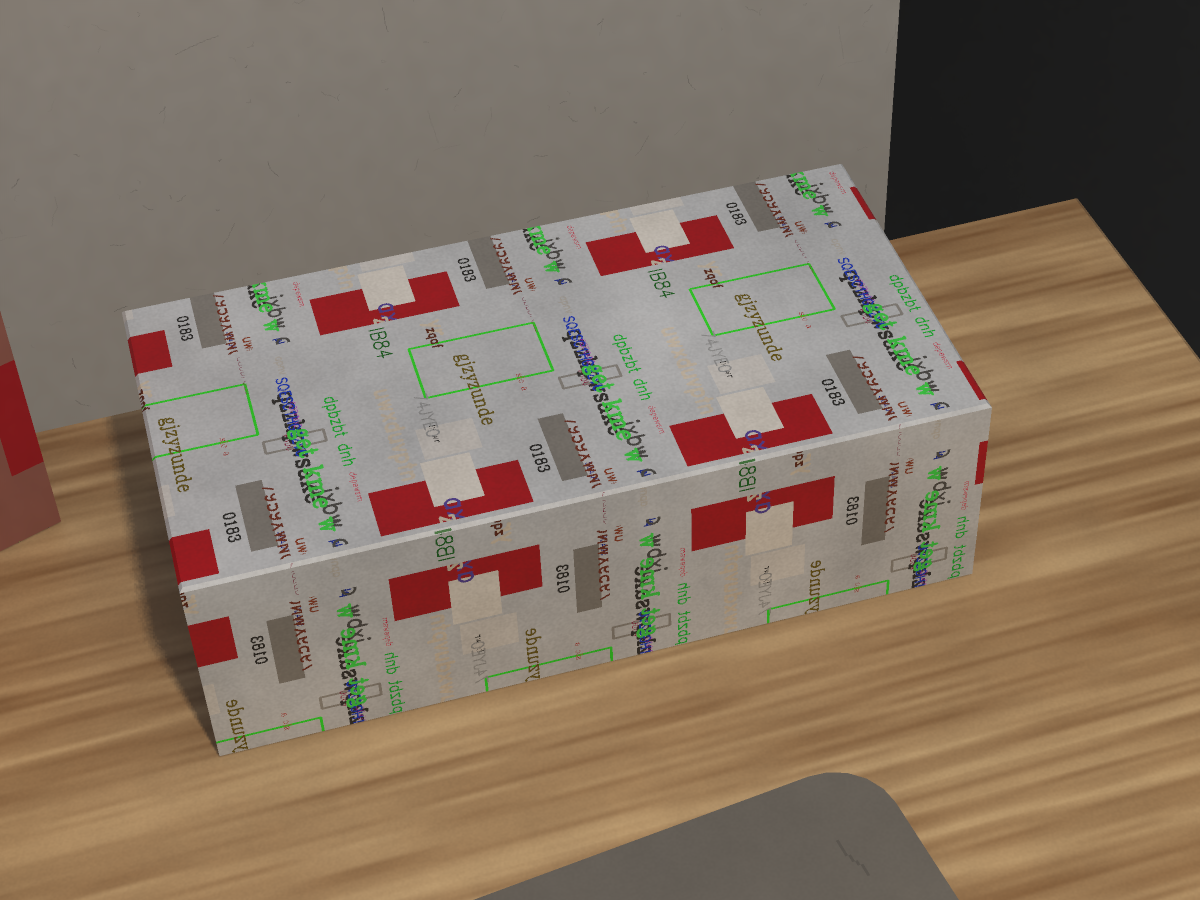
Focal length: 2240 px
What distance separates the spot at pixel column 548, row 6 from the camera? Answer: 0.732 m
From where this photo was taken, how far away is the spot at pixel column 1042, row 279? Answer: 0.617 m
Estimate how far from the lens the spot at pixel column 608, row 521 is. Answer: 0.490 m
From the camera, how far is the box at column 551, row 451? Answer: 0.494 m
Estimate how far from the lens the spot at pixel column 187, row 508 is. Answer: 0.485 m
